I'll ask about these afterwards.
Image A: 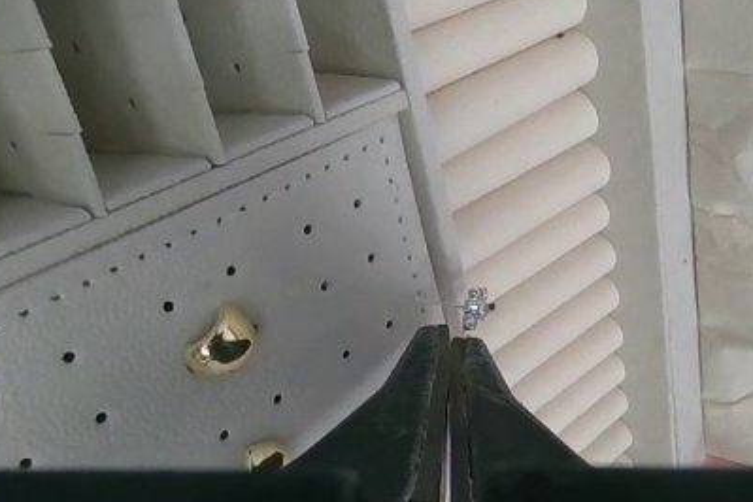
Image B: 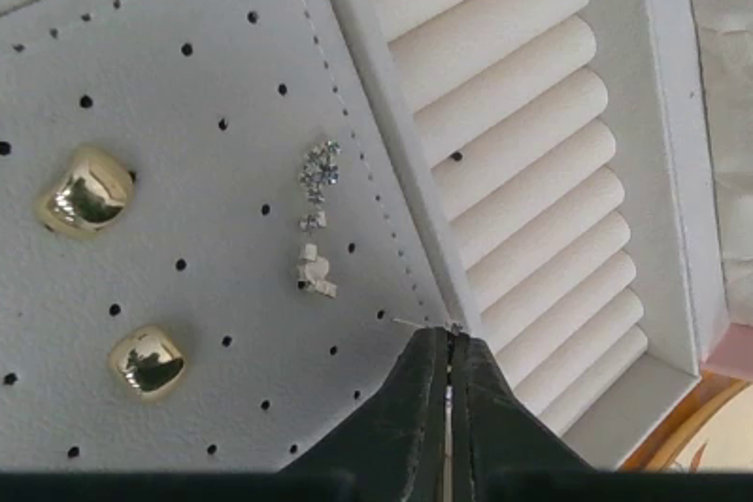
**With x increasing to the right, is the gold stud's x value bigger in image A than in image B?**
Yes.

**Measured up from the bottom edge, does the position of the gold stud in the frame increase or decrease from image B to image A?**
Decrease.

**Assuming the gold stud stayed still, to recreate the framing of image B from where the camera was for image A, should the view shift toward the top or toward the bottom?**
Toward the bottom.

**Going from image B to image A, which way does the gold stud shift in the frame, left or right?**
Right.

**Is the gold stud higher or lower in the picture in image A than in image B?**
Lower.

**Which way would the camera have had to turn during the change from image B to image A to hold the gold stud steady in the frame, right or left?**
Right.

